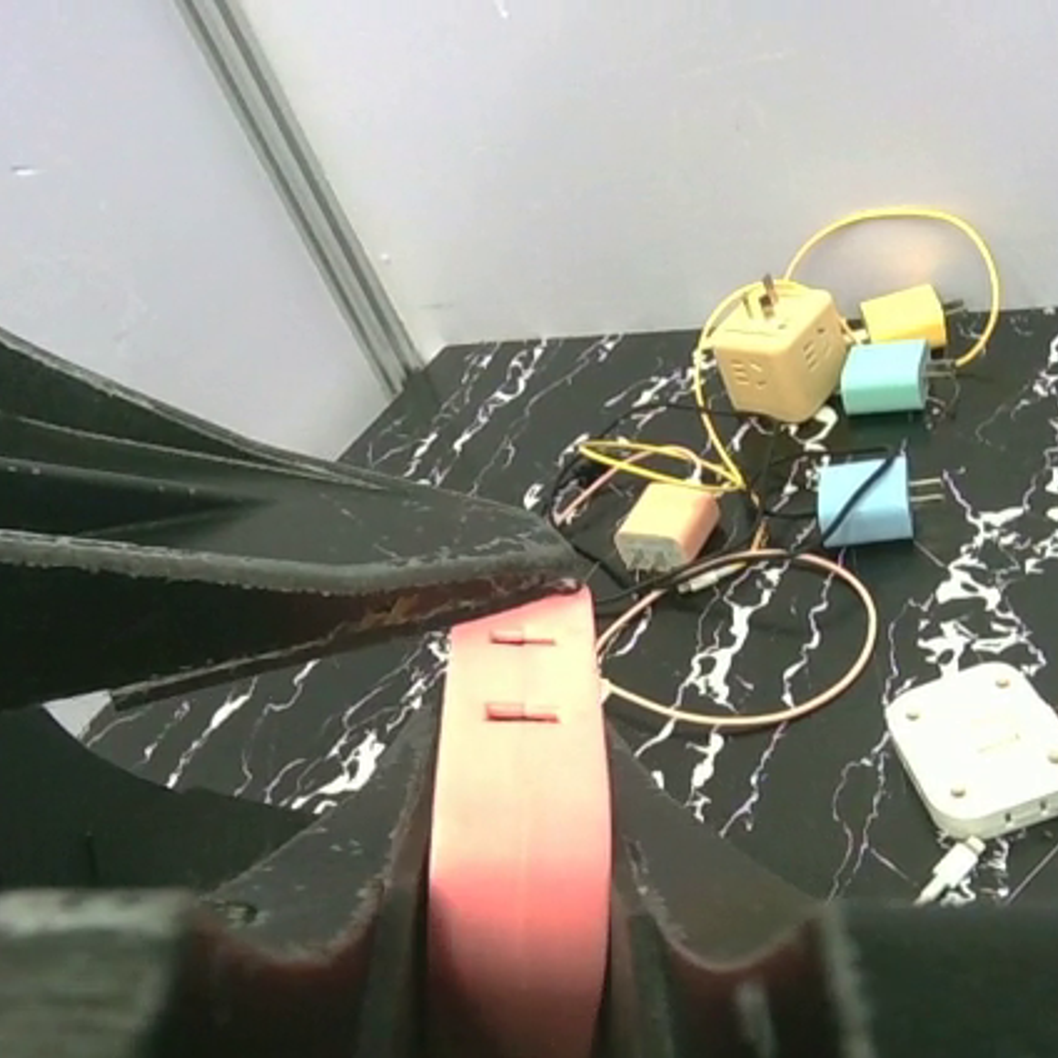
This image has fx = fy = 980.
After a vertical flip (top swapped with bottom), which half of the image would the plug located at (779, 343) be in, right or left?
Right.
In a right-to-left scan of the image, is the plug located at (779, 343) met before or after the midpoint?
Before.
